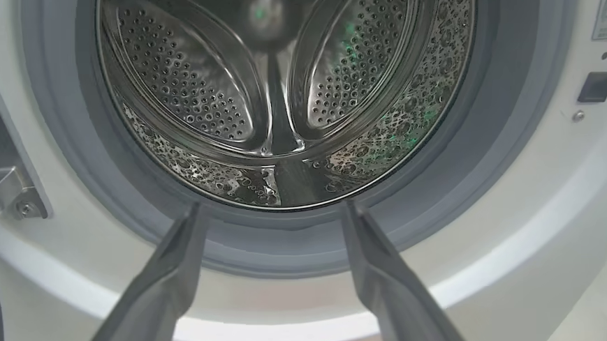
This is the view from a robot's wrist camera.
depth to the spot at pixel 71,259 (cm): 24.3
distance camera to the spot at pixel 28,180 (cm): 19.7
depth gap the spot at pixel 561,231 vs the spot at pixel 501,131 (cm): 4.7
